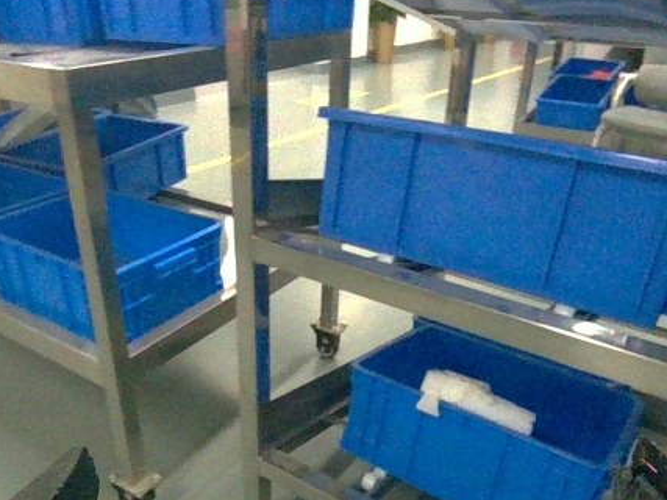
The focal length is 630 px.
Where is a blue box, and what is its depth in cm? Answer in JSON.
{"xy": [600, 232], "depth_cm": 68.2}
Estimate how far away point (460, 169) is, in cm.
75.4
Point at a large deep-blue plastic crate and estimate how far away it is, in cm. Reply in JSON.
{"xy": [538, 486], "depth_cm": 92.7}
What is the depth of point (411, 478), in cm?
105.5
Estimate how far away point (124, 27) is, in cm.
123.2
